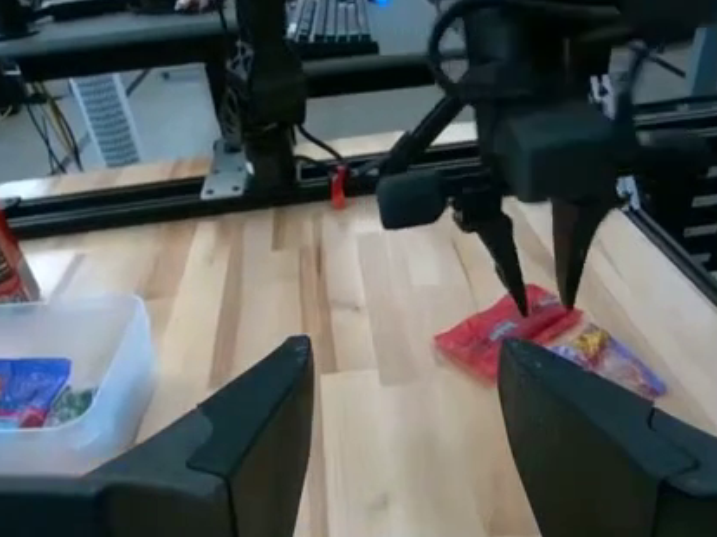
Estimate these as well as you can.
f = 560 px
Loading items starting from the right side of the image, is the red packet at (468, 343) loaded before or after the blue candy packet at (14, 385)?
[1] before [2] after
Answer:
[1] before
If the red packet at (468, 343) were knocked directly away from the blue candy packet at (14, 385), would it slide toward the right or left edge of the picture?
[1] left [2] right
Answer:
[2] right
